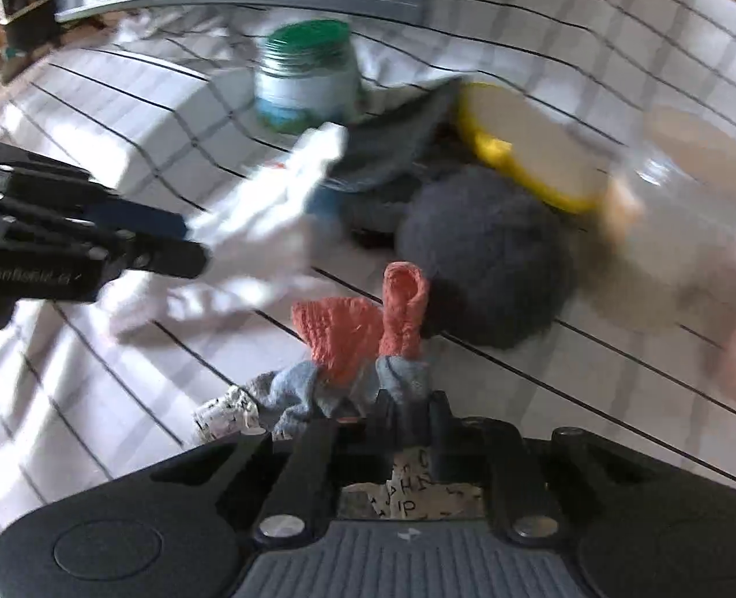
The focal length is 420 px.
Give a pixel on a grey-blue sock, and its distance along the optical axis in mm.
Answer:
[403,384], 134 mm

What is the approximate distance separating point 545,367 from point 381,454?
0.130m

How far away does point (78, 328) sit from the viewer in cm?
21.0

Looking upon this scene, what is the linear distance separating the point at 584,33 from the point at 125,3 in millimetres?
552

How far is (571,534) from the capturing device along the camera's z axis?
0.051 m

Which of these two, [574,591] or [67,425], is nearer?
[574,591]

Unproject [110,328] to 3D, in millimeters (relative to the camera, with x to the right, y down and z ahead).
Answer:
(-145, 16, 209)

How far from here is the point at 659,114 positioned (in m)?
0.156

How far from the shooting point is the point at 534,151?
0.197m

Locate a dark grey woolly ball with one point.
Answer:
[484, 255]

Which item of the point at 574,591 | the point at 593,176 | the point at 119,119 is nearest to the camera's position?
the point at 574,591

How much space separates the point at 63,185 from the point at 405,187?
6.59 inches

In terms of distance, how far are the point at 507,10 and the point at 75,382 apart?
0.403m

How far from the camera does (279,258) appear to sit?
0.216m

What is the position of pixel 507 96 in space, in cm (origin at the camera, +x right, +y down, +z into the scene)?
(8.5, -12.8, 23.8)

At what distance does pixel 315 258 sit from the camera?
235 mm

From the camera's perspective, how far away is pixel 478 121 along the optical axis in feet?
0.637

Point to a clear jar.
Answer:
[686, 197]

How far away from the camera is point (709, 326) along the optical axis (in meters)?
0.196

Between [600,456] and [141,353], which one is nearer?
[600,456]

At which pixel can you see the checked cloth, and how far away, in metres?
[114,417], 0.178 metres
